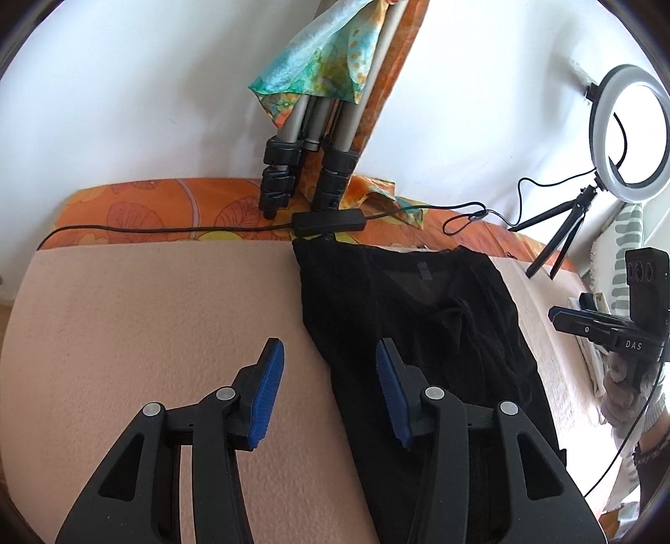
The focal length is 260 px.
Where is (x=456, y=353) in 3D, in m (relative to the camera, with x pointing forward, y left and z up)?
(0.171, -0.095, -0.058)

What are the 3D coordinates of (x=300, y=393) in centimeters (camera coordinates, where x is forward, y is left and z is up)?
(14.3, 1.8, -7.1)

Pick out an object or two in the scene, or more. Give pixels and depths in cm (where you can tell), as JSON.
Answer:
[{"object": "orange floral sheet", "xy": [147, 201], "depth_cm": 20.3}, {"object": "control box", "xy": [329, 222], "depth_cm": 22.9}, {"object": "colourful scarf", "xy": [323, 63], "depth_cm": 12.0}, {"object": "pink blanket", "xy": [147, 314], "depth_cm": 14.2}, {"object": "ring light", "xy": [628, 134]}, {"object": "black sheer garment", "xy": [419, 314], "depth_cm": 18.1}]

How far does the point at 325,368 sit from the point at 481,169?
1.090 feet

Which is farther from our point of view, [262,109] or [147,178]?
[147,178]

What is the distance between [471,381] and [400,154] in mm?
244

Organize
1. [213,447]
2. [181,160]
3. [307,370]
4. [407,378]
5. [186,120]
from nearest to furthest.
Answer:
[213,447] → [407,378] → [307,370] → [186,120] → [181,160]

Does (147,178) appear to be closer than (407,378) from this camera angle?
No

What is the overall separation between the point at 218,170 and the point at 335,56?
17.8 centimetres

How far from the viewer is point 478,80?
18.4 cm

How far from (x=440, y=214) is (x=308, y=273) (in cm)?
24.7

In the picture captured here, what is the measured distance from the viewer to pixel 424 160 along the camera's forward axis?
0.276 metres

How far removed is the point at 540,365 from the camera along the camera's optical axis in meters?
0.214

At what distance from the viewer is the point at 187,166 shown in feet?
0.746

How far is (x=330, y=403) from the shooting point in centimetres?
14.4

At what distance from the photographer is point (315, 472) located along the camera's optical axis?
115 millimetres

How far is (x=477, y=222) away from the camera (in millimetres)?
368

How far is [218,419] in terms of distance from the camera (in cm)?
6.1
